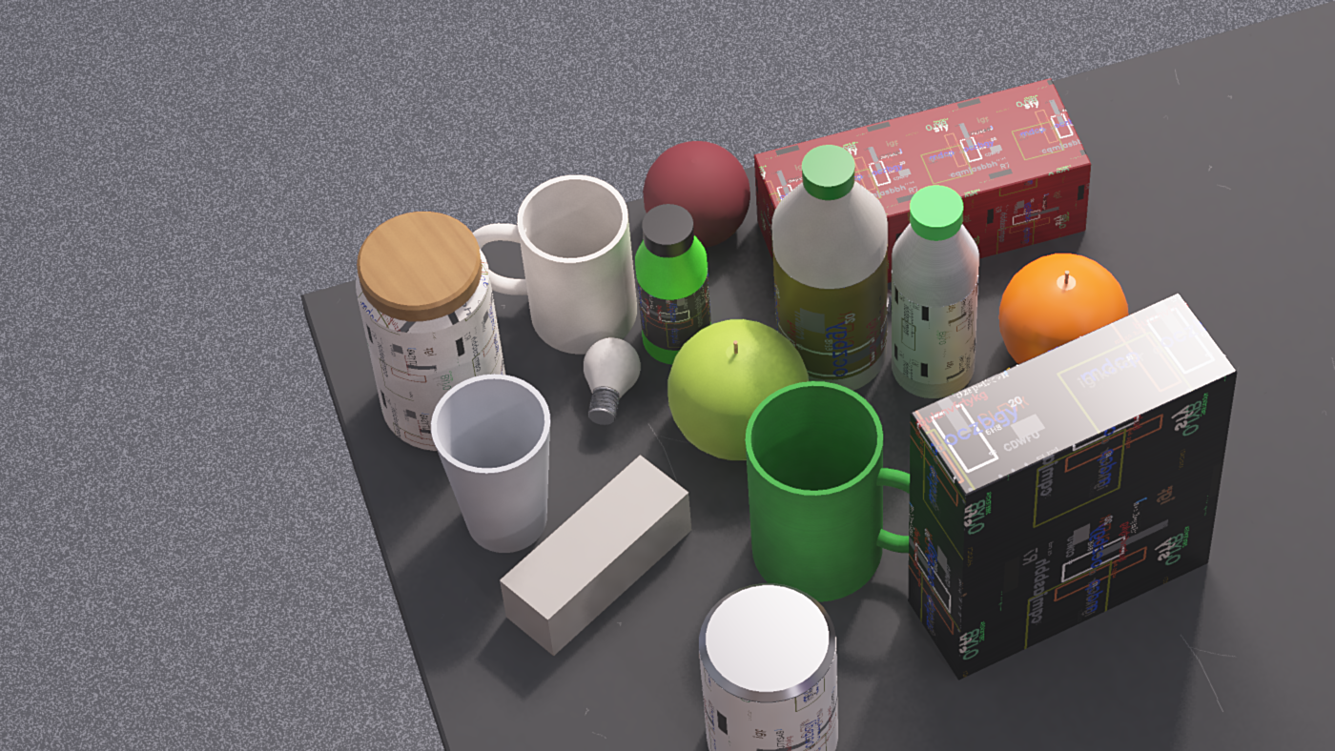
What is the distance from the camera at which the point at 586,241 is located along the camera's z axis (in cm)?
204.3

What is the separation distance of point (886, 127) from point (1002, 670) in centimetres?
35.7

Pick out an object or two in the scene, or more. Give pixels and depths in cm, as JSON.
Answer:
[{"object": "ball", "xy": [701, 188], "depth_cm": 202.4}, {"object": "cup", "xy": [496, 438], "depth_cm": 194.2}]

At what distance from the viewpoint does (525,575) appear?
1896 millimetres

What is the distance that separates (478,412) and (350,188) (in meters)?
1.383

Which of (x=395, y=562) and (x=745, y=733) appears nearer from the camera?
(x=745, y=733)

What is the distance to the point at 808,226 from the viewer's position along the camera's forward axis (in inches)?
74.68

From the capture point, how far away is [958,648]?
1860 mm

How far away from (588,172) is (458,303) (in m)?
1.391

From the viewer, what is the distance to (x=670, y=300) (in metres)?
1.971

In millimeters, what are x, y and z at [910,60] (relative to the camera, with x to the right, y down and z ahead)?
(243, -316, 3330)

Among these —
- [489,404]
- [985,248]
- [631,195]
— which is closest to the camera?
[489,404]

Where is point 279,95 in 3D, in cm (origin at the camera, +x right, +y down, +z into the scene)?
(-39.1, -28.2, 334.7)

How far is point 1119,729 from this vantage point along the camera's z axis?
186.4 cm

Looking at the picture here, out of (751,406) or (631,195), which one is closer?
(751,406)

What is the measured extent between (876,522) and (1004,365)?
6.77 inches

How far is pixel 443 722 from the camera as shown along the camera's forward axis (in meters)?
1.890

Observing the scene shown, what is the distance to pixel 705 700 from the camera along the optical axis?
5.961 ft
